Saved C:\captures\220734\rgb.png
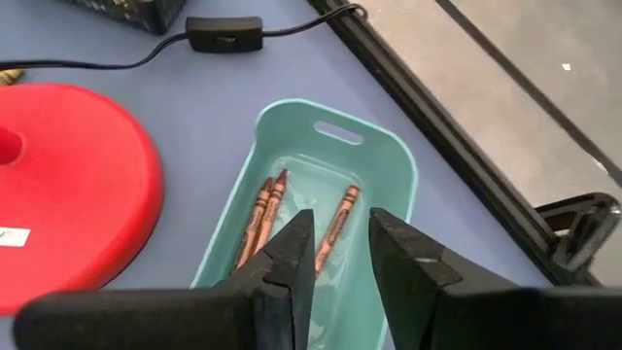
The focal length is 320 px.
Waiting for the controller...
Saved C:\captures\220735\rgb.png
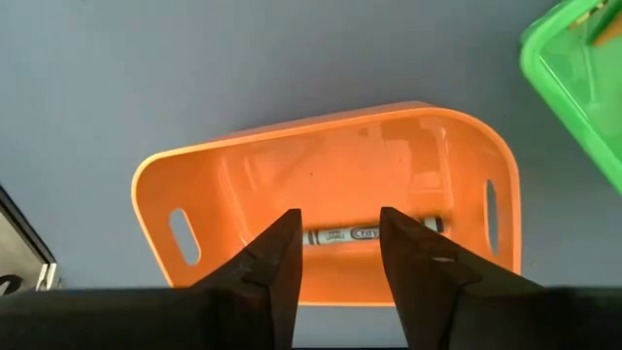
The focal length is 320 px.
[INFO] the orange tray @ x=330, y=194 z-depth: 0.181 m
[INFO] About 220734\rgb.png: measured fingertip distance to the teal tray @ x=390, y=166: 0.112 m
